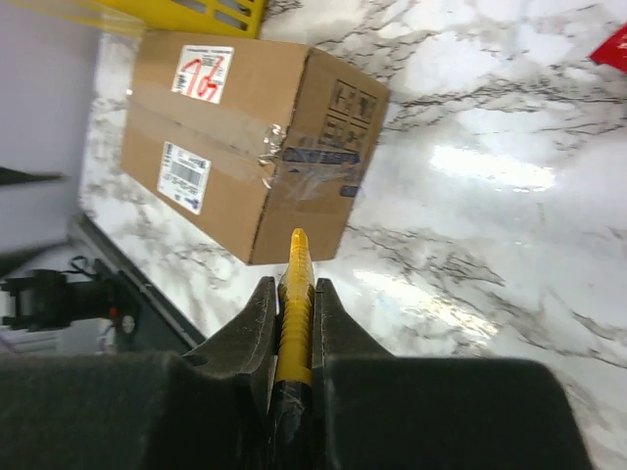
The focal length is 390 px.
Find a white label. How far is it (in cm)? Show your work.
Location: (203, 66)
Opposite edges: (195, 98), (208, 46)
Apparent size = √((208 - 195)² + (98 - 46)²) = 54 px
True size ≈ 4.1 cm
Depth = focal length × true size / apparent size = 390 × 4.1 / 54 = 29.6 cm
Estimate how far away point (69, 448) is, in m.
0.030
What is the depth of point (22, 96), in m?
0.698
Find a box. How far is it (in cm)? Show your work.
Location: (251, 134)
Opposite edges: (211, 236), (275, 42)
Apparent size = √((275 - 211)² + (236 - 42)²) = 204 px
True size ≈ 14.3 cm
Depth = focal length × true size / apparent size = 390 × 14.3 / 204 = 27.3 cm
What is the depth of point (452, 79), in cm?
26.5
